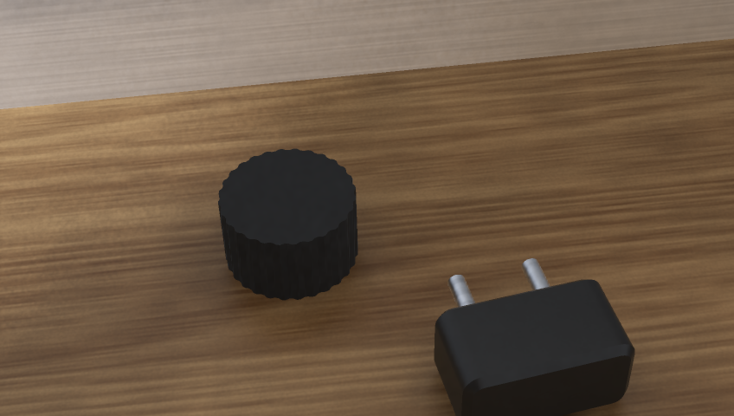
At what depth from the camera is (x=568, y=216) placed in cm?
33.9

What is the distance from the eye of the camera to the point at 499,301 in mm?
291

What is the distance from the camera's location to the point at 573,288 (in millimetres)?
293

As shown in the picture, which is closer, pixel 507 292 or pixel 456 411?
pixel 456 411

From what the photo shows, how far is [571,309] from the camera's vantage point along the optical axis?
0.288 m

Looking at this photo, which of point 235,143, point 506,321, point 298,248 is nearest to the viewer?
point 506,321

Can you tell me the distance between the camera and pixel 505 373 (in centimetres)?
27.6

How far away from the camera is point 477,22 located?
1.465 feet

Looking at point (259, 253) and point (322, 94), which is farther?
point (322, 94)

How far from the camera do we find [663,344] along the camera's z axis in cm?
30.7

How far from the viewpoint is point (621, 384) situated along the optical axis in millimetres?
289

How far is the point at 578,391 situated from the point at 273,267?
8.0cm

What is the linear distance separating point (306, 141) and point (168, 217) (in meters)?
0.047

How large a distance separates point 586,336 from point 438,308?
4.6 cm

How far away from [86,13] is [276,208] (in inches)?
5.69

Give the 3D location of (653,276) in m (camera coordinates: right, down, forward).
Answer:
(0.073, 0.017, 0.323)

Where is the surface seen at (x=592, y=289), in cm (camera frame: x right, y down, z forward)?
(5.2, 1.9, 29.3)
